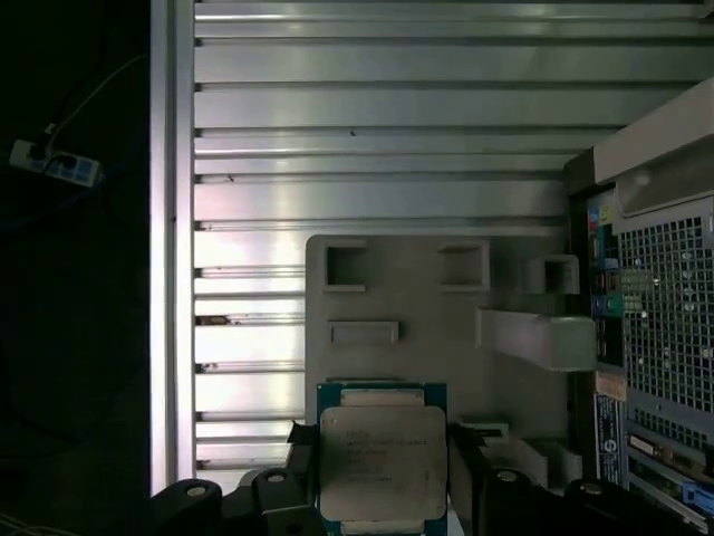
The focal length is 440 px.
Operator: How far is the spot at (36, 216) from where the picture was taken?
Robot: Depth: 1.156 m.
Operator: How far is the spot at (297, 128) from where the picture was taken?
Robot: Depth: 0.377 m.
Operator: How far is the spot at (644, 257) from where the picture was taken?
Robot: Depth: 0.294 m.
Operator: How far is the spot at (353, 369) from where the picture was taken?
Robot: Depth: 0.360 m.
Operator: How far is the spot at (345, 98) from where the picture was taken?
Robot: Depth: 0.377 m.
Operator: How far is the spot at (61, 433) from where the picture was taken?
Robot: Depth: 1.141 m.
